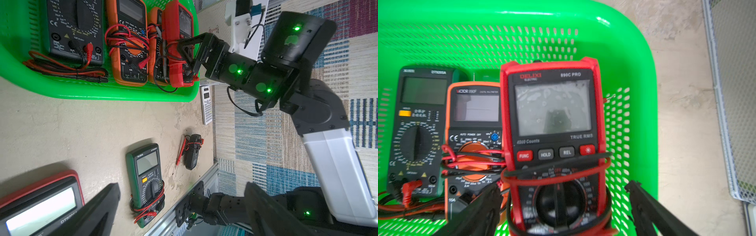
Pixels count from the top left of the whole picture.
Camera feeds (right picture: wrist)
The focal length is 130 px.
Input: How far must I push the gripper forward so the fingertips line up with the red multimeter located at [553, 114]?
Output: Still 3 cm.
